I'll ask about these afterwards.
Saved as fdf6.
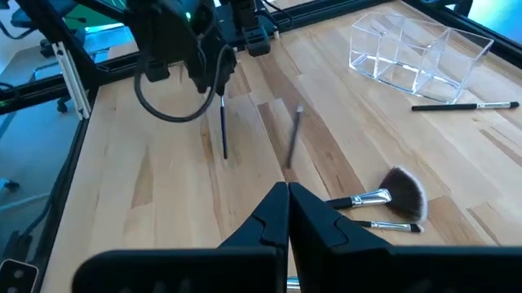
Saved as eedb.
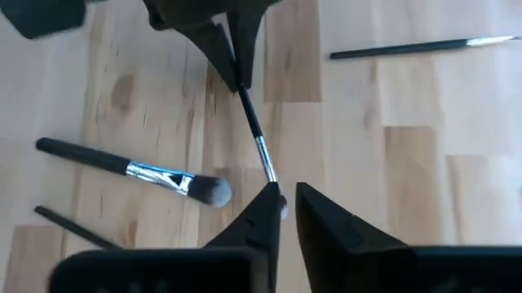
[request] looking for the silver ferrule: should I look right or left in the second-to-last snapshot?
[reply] Right
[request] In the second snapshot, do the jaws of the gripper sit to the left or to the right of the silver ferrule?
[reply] Right
